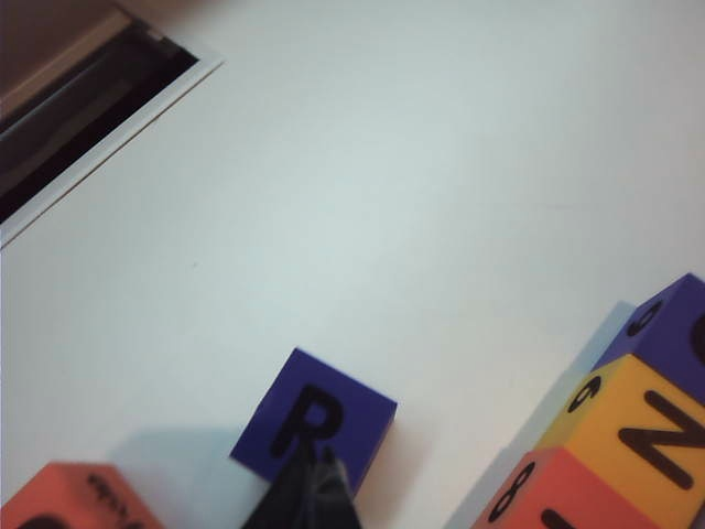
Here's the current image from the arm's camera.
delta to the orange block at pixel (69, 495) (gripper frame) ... 4.1 inches to the left / 3.7 inches down / 2.4 inches forward
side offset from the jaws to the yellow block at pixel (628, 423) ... 4.5 inches to the right
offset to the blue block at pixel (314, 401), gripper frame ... 0.4 inches to the left / 2.8 inches down / 3.5 inches forward
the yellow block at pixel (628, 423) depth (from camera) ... 7.8 inches
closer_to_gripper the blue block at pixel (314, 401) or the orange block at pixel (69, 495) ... the blue block
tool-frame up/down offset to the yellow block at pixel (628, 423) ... 2.8 inches down
